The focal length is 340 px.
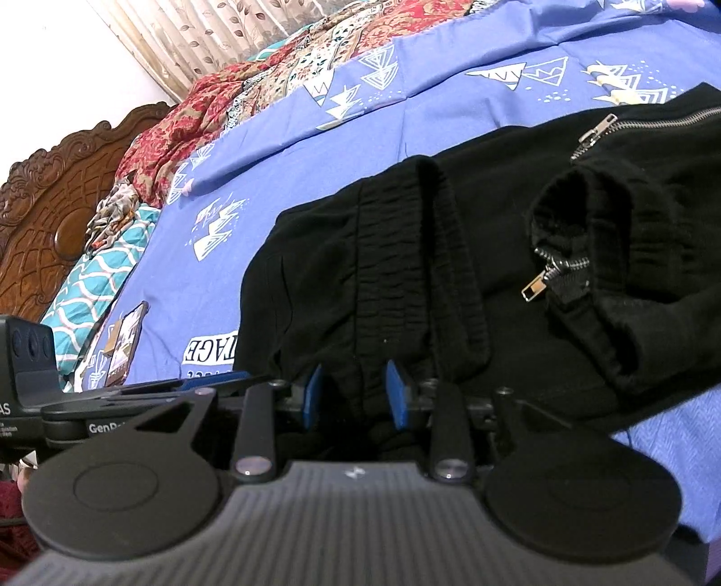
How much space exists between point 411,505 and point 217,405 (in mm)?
61

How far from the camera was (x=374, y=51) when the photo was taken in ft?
1.421

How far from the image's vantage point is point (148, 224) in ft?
2.441

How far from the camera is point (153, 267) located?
1.718 ft

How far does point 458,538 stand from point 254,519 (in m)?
0.030

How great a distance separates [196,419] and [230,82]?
1.229 meters

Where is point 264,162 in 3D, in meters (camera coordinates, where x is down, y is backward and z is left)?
(-0.221, -0.531, 0.157)

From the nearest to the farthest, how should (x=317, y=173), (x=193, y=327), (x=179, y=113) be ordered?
1. (x=193, y=327)
2. (x=317, y=173)
3. (x=179, y=113)

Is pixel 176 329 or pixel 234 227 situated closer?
pixel 176 329

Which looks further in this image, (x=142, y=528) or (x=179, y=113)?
(x=179, y=113)

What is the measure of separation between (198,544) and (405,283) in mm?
119

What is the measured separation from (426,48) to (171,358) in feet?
1.704

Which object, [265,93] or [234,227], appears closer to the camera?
[234,227]

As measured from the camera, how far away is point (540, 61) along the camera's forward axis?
0.283m

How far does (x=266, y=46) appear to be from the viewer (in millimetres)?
1036

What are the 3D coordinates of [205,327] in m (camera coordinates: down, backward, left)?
(0.036, -0.293, 0.143)

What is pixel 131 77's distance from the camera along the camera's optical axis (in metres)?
1.051

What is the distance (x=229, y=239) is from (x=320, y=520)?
398 millimetres

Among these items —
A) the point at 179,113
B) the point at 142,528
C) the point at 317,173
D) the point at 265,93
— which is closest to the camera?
the point at 142,528

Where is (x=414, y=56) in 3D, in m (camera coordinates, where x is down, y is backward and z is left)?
(-0.342, -0.390, -0.088)

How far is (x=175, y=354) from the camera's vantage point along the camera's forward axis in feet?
0.964

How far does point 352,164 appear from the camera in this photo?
347 millimetres

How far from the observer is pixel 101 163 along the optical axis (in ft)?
2.835
